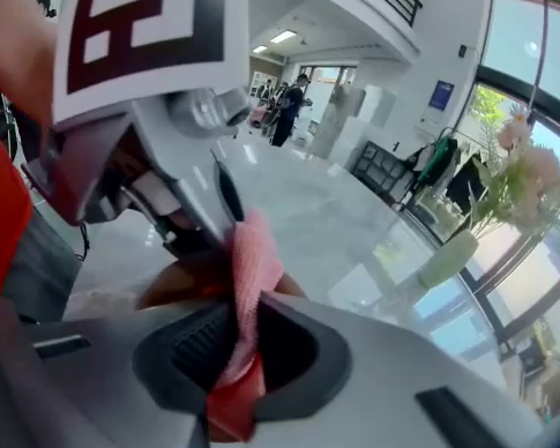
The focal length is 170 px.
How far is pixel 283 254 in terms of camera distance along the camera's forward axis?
0.759ft

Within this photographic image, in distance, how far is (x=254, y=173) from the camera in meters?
0.38

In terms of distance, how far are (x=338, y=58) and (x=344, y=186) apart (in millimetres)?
4974

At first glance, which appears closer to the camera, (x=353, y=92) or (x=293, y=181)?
(x=293, y=181)

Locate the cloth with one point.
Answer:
(249,255)

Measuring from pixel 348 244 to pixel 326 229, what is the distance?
0.150 ft

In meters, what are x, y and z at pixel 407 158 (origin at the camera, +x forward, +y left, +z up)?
(2.288, -1.955, 0.920)

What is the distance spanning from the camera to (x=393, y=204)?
8.670 ft

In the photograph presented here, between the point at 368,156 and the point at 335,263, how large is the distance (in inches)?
132.97

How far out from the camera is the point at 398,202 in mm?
2624

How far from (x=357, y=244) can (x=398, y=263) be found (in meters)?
0.10

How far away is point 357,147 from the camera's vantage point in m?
2.93

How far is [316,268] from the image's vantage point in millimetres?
234

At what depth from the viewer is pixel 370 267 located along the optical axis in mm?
277

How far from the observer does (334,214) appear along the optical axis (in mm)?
358

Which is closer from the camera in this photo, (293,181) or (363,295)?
(363,295)

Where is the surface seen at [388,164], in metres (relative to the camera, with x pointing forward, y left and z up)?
(2.578, -1.802, 0.918)

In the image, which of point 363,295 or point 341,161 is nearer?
point 363,295
